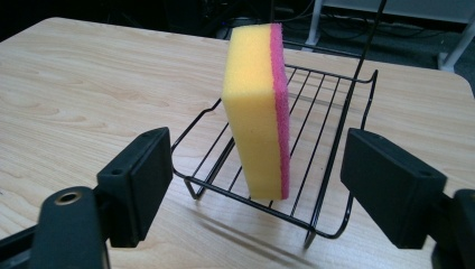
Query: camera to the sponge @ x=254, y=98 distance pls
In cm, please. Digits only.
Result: 11.4
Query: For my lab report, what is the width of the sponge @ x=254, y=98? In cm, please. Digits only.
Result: 3.1
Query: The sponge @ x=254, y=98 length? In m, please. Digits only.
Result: 0.119
